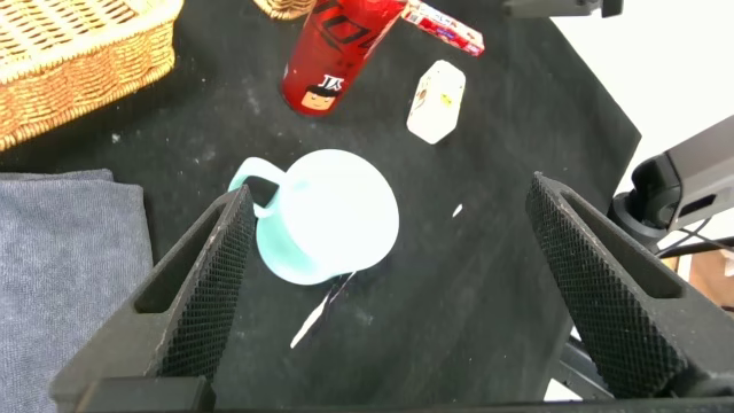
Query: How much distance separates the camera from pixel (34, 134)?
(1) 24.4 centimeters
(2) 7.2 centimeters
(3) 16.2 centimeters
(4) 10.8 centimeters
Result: 1
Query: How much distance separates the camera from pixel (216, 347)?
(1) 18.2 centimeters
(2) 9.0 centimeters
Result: 2
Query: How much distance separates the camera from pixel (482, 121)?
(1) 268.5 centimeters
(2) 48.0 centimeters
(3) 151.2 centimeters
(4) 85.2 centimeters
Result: 2
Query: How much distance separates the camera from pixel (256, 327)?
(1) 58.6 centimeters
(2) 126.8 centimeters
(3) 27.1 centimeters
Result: 3
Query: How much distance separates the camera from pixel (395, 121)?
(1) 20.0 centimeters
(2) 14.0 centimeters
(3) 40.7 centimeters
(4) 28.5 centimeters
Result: 3
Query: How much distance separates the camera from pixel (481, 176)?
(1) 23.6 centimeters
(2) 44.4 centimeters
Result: 2
